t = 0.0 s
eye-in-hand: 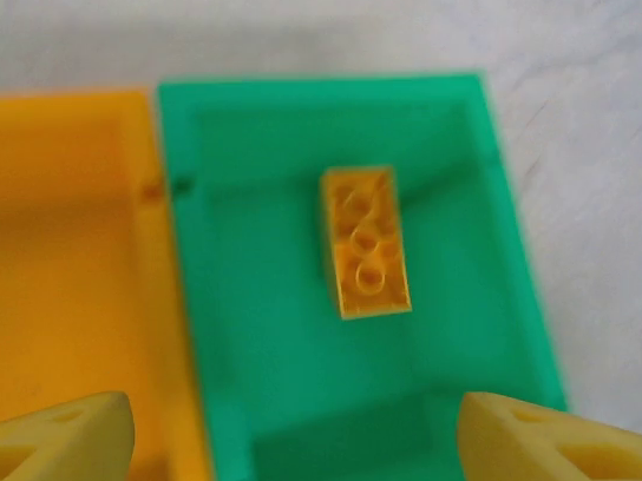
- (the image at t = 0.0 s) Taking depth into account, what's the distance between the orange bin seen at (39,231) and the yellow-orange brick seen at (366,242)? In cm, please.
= 14.0
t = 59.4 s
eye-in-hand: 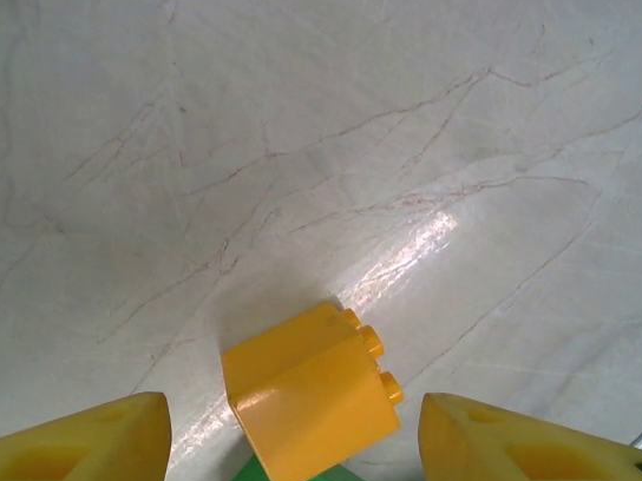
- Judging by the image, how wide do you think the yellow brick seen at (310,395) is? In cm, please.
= 4.3
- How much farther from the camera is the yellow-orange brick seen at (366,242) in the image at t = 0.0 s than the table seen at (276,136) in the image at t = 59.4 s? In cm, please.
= 6.7
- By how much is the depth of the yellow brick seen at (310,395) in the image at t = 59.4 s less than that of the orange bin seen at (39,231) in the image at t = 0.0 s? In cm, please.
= 7.4
